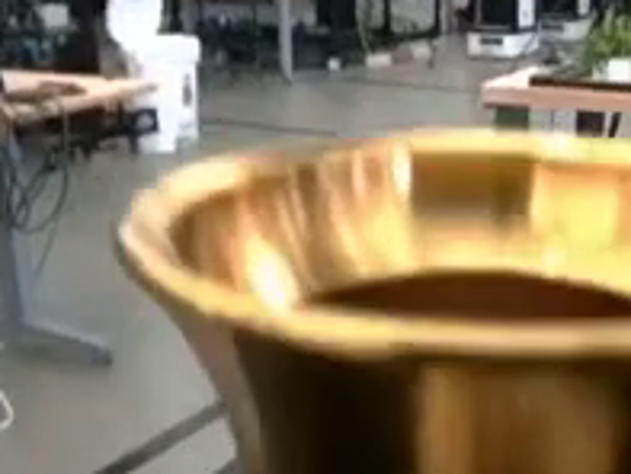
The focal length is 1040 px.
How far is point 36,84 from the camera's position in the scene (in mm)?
3180

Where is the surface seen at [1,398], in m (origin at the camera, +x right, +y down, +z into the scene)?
(-0.876, 0.455, 3.006)

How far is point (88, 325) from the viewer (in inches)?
136.77

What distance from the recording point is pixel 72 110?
2944mm

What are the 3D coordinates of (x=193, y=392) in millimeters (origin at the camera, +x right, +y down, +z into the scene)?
(-338, 440, 2991)

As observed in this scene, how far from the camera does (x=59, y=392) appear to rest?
3032 mm

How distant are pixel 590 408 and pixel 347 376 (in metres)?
0.014

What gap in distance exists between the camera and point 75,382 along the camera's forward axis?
10.153ft

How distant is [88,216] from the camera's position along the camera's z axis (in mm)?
4607

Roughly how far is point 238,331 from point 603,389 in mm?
21

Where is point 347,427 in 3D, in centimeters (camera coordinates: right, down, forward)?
(0.2, 1.1, 5.9)

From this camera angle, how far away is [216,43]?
270.71 inches

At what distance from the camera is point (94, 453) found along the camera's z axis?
270.2cm

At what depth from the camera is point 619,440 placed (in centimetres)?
5.8
